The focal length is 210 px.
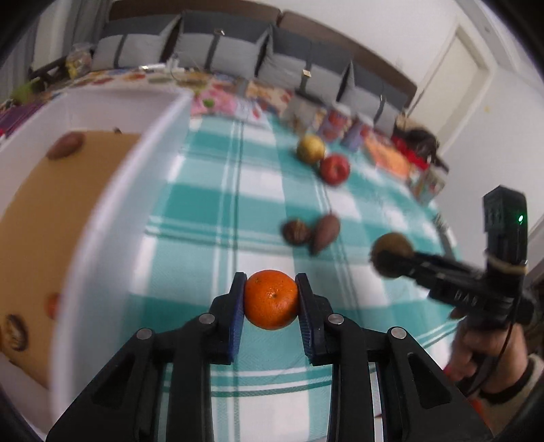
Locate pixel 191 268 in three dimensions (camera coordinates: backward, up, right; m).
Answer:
(-0.228, -0.050, -0.090)

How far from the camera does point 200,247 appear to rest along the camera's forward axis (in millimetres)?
249

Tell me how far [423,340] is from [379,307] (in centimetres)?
13.5

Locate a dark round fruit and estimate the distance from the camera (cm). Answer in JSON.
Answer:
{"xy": [295, 232], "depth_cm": 29.0}

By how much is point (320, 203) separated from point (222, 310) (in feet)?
1.083

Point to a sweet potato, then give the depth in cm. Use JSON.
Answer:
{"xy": [325, 233], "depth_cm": 29.6}

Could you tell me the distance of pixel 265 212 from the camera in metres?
0.321

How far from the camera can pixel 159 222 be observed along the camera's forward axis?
9.74 inches

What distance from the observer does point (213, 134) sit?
41.2 cm

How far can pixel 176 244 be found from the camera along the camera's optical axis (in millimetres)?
239

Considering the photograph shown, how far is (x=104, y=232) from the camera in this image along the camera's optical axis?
11.6 centimetres

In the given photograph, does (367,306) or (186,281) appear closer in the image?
(186,281)

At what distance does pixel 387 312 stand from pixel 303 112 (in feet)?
1.654

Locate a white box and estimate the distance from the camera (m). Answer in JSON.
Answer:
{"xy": [112, 218], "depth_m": 0.126}

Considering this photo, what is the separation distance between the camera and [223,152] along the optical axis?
1.248 ft

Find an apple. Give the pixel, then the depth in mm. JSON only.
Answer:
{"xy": [335, 169], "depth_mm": 403}

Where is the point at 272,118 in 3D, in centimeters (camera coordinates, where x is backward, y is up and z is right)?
(-56.3, 31.6, 0.9)

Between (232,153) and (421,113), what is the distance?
2.388m

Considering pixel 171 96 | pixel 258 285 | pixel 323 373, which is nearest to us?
pixel 258 285

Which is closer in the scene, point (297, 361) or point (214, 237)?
point (297, 361)

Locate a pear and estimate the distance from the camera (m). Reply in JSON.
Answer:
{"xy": [310, 149], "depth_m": 0.409}

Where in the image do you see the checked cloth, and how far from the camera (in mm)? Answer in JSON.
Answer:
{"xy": [218, 211], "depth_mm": 292}

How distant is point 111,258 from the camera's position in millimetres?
131
